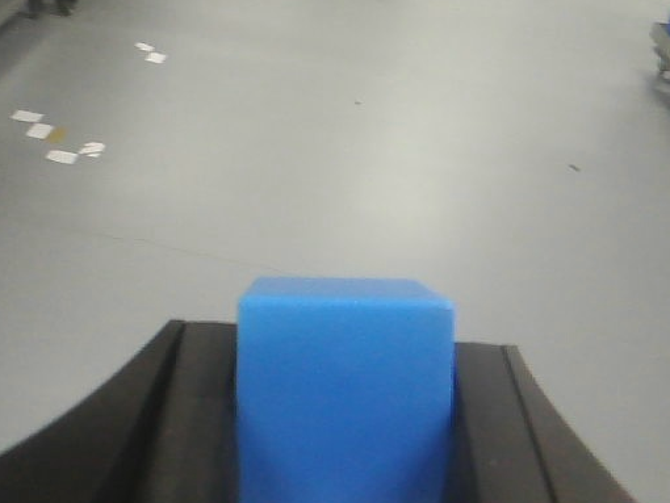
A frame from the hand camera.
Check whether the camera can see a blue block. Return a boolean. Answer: true
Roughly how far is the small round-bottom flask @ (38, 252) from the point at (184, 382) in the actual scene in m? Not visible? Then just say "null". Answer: null
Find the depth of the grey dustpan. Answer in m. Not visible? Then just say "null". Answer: null
